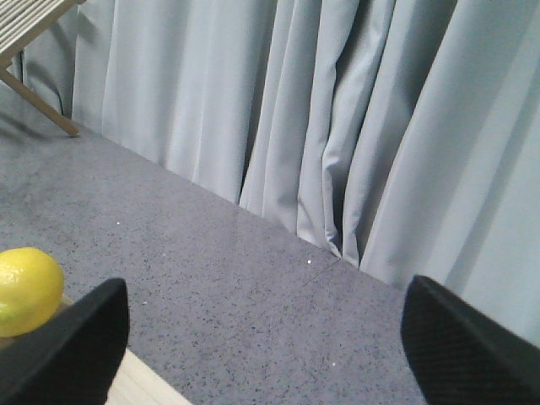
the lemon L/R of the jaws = left
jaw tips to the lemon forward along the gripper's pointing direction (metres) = 0.179
